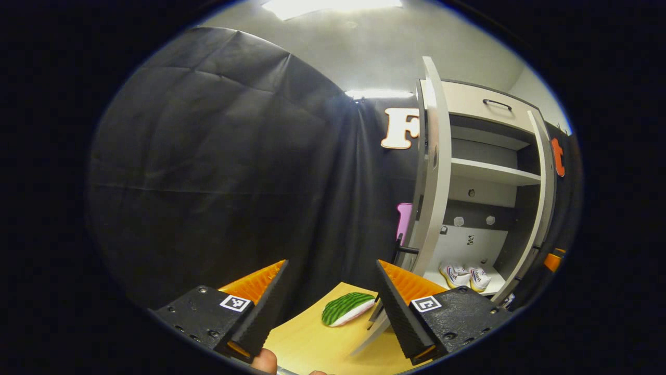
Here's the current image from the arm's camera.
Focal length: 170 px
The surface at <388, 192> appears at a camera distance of 107 cm.
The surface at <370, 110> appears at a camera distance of 104 cm.
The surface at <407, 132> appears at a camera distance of 99 cm.
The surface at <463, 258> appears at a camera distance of 53 cm.
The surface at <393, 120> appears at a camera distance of 102 cm.
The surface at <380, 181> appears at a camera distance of 109 cm.
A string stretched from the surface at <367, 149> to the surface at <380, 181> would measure 26 cm.
